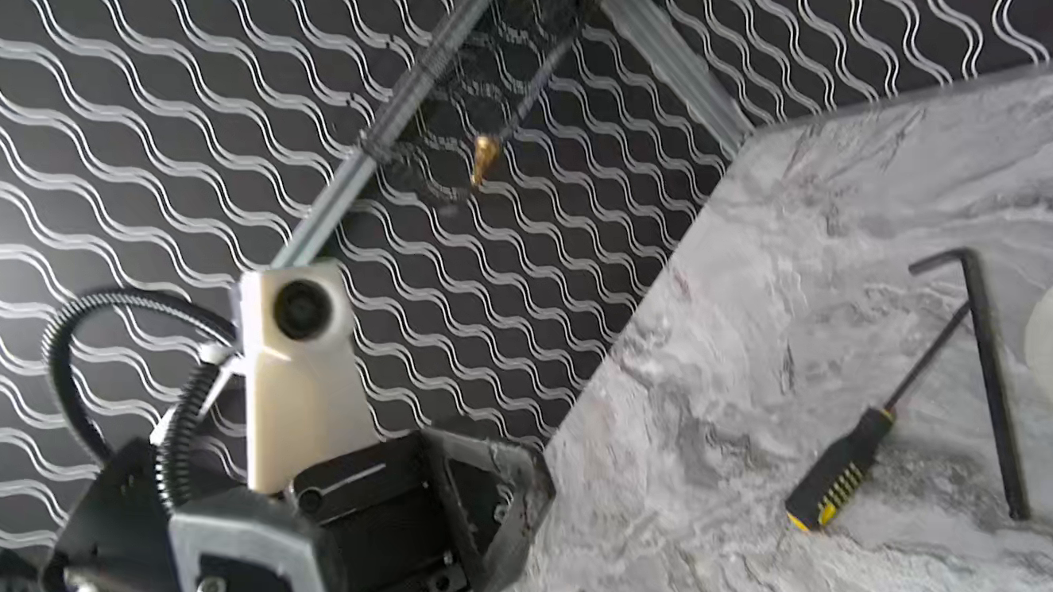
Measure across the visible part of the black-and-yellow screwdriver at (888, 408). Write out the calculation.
Real size ~ 18.8 cm
Opposite edges: (796, 524), (968, 310)
Apparent size = sqrt((968 - 796)**2 + (524 - 310)**2) = 275 px
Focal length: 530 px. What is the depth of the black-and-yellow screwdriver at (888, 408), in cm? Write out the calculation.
Depth = focal length * real size / apparent size = 530 * 18.8 / 275 = 36.2 cm
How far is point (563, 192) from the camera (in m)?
0.745
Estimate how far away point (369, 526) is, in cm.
19.5
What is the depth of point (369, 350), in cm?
68.4
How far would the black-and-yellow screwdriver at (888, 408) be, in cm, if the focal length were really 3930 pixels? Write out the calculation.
Depth = focal length * real size / apparent size = 3930 * 18.8 / 275 = 268.7 cm
